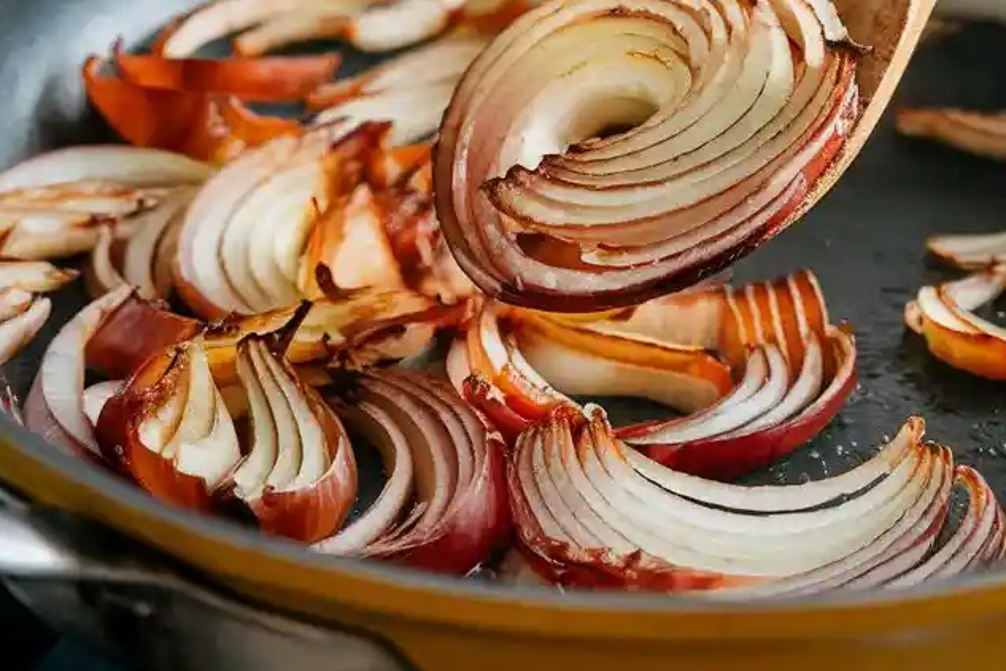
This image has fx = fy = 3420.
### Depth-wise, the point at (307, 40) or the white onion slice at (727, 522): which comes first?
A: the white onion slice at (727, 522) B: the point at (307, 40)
A: the white onion slice at (727, 522)

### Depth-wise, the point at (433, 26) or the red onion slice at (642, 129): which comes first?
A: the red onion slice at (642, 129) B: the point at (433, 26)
A: the red onion slice at (642, 129)

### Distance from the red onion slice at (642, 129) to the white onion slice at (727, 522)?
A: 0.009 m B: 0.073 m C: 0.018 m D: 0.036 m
B: 0.073 m

